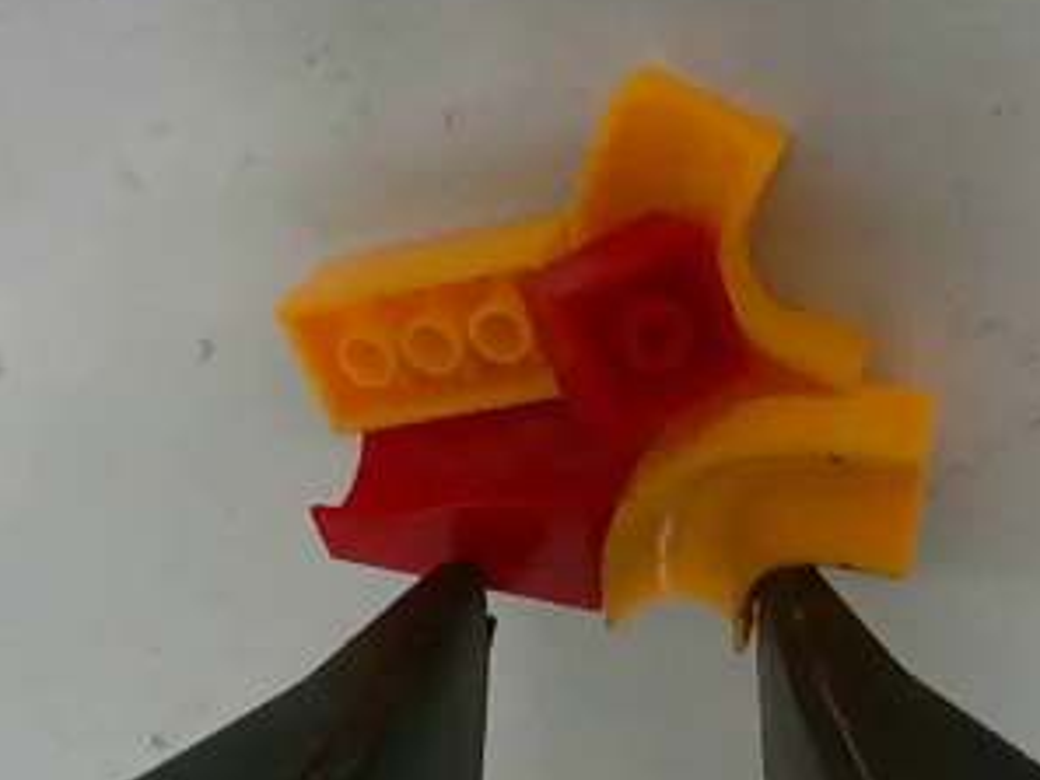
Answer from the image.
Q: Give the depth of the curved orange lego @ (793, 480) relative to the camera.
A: 135 mm
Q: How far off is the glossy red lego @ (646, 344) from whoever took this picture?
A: 128 mm
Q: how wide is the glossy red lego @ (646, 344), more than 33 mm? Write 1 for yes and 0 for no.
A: 0
